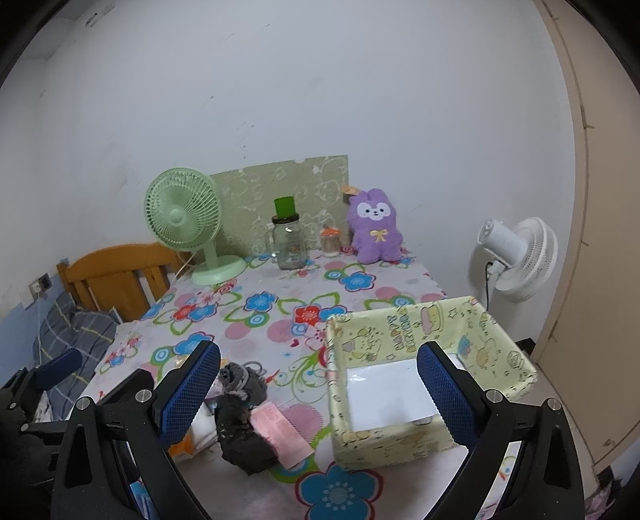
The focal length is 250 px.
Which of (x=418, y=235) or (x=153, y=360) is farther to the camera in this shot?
(x=418, y=235)

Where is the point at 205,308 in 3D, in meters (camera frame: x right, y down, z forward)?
(-0.257, 0.078, 0.520)

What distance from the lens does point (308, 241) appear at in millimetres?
773

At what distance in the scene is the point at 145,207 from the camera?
49.8 cm

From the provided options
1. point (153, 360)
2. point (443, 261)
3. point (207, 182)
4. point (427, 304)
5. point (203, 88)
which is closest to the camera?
point (427, 304)

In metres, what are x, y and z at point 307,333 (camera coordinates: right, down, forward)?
(-0.017, 0.101, 0.413)

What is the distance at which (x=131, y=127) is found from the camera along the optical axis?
572 millimetres

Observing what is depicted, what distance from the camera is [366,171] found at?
0.677m

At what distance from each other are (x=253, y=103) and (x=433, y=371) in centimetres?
77.4

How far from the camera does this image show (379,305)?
0.462 metres

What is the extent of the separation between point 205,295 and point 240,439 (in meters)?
0.447

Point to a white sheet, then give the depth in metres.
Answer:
[386,394], 0.271 metres

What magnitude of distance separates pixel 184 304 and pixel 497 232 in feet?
2.874

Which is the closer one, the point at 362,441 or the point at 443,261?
the point at 362,441

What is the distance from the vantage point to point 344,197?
0.714 meters

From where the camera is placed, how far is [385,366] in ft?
1.008

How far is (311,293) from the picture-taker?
1.762 feet

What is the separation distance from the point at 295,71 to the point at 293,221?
0.465m
